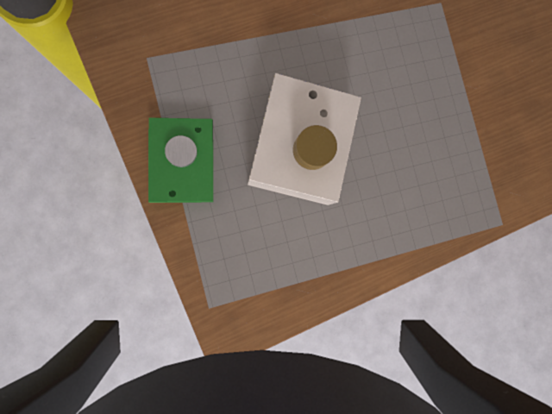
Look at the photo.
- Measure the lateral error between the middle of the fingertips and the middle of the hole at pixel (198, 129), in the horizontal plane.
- 17.6 cm
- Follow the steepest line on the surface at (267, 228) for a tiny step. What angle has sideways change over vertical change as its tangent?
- 90°
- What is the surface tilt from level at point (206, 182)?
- 0°
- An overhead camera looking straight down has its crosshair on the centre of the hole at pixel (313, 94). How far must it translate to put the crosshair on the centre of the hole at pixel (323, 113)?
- 2.7 cm
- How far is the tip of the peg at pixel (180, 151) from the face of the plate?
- 0.7 cm
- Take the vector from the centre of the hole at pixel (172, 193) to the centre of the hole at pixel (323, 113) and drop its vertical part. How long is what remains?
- 21.4 cm
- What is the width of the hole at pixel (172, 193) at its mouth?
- 0.9 cm
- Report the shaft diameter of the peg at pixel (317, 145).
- 4.9 cm
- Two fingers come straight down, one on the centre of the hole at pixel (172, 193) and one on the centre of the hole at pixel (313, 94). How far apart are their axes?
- 21.4 cm
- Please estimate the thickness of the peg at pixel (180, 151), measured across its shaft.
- 3.9 cm
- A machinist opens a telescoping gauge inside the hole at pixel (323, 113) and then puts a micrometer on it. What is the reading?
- 1.0 cm
